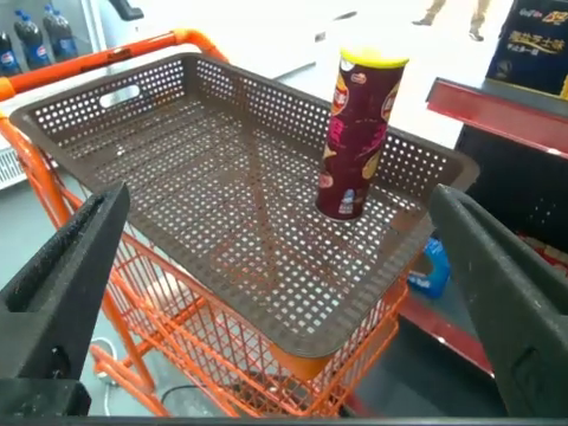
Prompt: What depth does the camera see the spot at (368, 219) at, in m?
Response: I'd say 0.513 metres.

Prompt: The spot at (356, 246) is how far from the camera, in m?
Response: Somewhere near 0.479 metres.

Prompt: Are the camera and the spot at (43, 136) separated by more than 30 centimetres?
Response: yes

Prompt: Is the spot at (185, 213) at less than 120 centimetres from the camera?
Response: yes

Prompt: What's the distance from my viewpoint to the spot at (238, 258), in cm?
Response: That's 46.0 centimetres.

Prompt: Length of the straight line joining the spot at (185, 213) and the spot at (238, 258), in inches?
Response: Roughly 4.2 inches.

